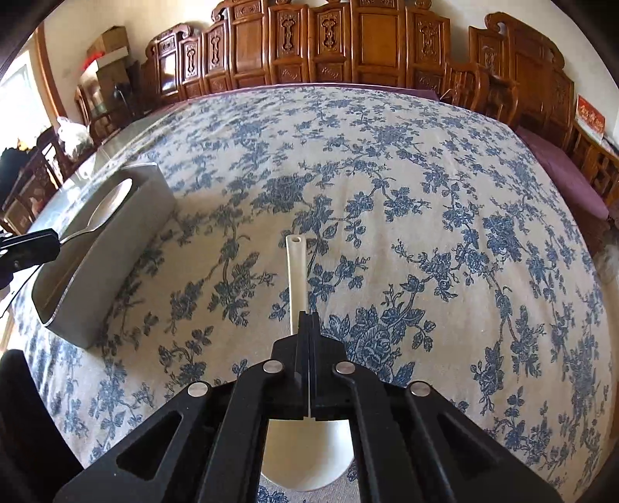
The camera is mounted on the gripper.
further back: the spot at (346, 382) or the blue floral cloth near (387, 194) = blue floral cloth near (387, 194)
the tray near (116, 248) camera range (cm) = 16.9
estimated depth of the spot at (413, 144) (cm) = 27.9
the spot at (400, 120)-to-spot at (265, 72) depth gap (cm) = 65.7
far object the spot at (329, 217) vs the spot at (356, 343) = spot at (329, 217)
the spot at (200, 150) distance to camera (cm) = 32.8
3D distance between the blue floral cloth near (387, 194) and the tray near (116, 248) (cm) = 26.6
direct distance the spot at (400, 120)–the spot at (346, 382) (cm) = 41.3
